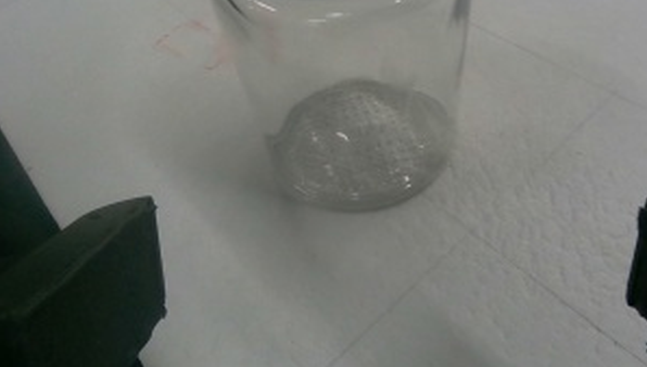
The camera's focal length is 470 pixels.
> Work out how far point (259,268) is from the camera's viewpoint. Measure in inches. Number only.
6.6
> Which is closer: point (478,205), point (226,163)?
point (478,205)
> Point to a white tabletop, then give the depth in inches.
(585,87), 7.6 in
